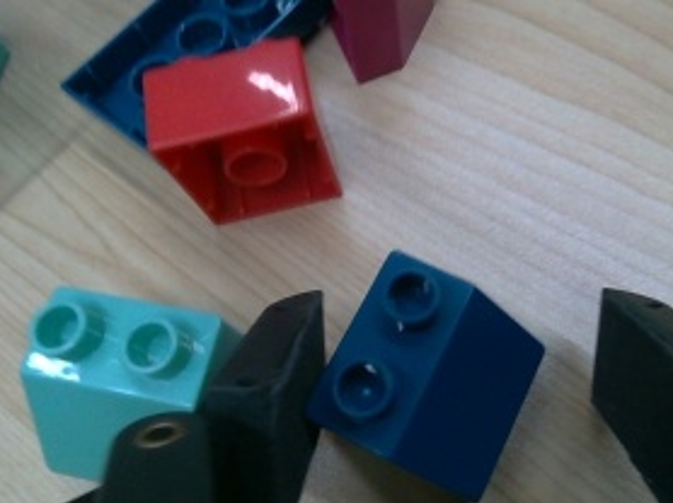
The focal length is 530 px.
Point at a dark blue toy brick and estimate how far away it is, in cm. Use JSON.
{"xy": [429, 376], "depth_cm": 8.8}
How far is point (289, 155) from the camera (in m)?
0.12
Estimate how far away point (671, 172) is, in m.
0.12
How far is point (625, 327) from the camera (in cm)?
8.1
